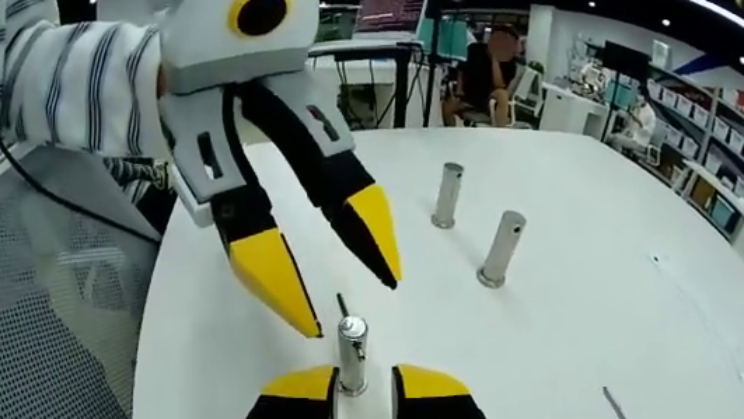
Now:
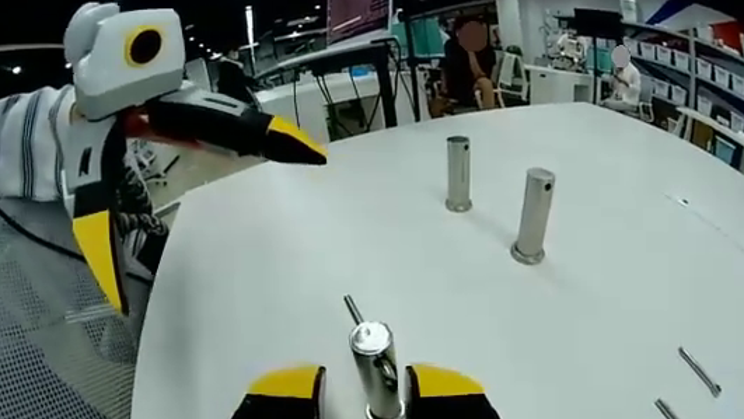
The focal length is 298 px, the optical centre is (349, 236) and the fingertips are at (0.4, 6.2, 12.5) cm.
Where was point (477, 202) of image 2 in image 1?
[458, 223]
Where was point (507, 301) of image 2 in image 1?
[463, 316]
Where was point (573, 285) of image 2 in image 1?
[523, 314]
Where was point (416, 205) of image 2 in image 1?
[405, 214]
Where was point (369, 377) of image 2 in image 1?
[347, 355]
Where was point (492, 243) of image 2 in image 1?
[463, 262]
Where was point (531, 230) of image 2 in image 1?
[497, 261]
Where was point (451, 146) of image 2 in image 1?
[446, 172]
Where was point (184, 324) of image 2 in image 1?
[190, 293]
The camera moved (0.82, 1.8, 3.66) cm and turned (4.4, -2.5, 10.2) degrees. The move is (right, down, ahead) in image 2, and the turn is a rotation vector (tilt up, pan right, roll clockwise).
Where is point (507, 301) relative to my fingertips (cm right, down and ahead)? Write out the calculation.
Same point in image 1: (463, 316)
Lens distortion: too large to triangulate
Depth by eye: about 16.0 cm
Right of the camera: about 9.7 cm
Down from the camera: about 4.0 cm
From the fingertips = (right, down, depth) - fingertips = (9.7, 4.0, 16.0) - (0.4, 6.2, 12.5) = (9.3, -2.2, 3.5) cm
If I closed now, would that point be between the fingertips? no
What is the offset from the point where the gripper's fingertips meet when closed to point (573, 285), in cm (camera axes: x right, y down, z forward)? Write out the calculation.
Same point in image 1: (523, 314)
Lens distortion: too large to triangulate
Depth by eye: about 15.6 cm
Right of the camera: about 15.0 cm
Down from the camera: about 3.2 cm
From the fingertips = (right, down, depth) - fingertips = (15.0, 3.2, 15.6) - (0.4, 6.2, 12.5) = (14.6, -3.0, 3.1) cm
If I closed now, would that point be between the fingertips? no
